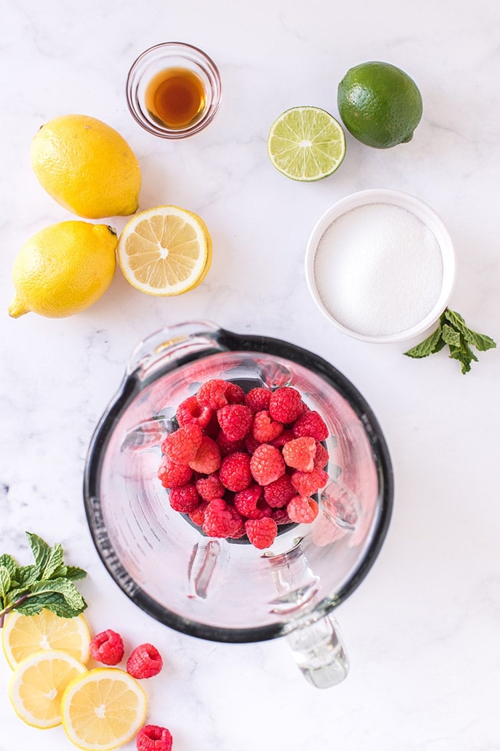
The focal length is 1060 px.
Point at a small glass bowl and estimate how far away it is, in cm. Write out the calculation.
Pixel: (165, 62)
Endpoints: (127, 101), (218, 70)
Size in pixels = √((218 - 127)² + (101 - 70)²) = 96 px
Physical size ≈ 6.4 cm
Distance = focal length × physical size / size in pixels = 1060 × 6.4 / 96 = 70.7 cm
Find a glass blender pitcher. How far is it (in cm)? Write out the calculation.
Pixel: (237, 565)
Endpoints: (141, 343), (342, 677)
Size in pixels = √((342 - 141)² + (677 - 343)²) = 390 px
Physical size ≈ 22.9 cm
Distance = focal length × physical size / size in pixels = 1060 × 22.9 / 390 = 62.2 cm
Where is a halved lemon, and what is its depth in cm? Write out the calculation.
Pixel: (165, 251)
Endpoints: (118, 259), (211, 242)
Size in pixels = √((211 - 118)² + (259 - 242)²) = 95 px
Physical size ≈ 6.1 cm
Distance = focal length × physical size / size in pixels = 1060 × 6.1 / 95 = 68.1 cm
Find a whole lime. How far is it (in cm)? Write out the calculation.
Pixel: (379, 104)
Endpoints: (350, 68), (409, 140)
Size in pixels = √((409 - 350)² + (140 - 68)²) = 93 px
Physical size ≈ 5.7 cm
Distance = focal length × physical size / size in pixels = 1060 × 5.7 / 93 = 65.0 cm
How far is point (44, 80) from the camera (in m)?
0.701
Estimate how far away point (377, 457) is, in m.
0.597
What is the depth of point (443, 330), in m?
0.684
